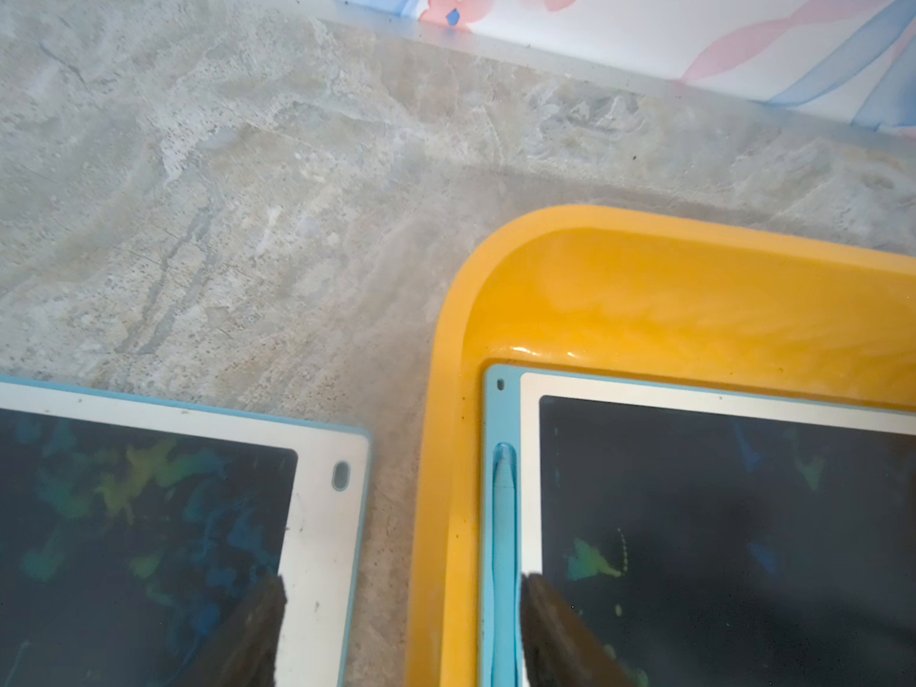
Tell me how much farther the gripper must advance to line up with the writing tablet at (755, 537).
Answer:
2.3in
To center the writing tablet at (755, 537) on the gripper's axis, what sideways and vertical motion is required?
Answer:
right 6.0in and down 2.1in
